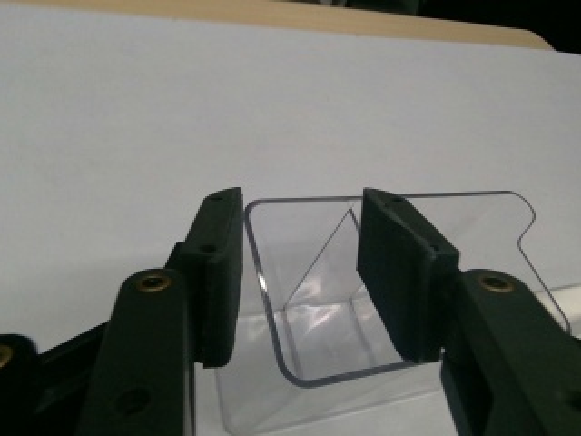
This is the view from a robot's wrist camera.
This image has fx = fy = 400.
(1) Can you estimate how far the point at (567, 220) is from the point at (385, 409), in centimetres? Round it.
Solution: The distance is about 26 centimetres.
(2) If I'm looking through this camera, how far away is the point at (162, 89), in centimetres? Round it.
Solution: Depth: 30 centimetres.
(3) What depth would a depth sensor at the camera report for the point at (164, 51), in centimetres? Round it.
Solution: About 33 centimetres.
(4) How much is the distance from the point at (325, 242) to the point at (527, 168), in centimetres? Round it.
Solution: Straight line: 30 centimetres.
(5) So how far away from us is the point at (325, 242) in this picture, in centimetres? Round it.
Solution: Roughly 17 centimetres.
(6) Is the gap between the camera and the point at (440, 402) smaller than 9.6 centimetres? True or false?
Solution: false
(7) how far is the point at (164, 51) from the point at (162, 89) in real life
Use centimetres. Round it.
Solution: Close to 5 centimetres.
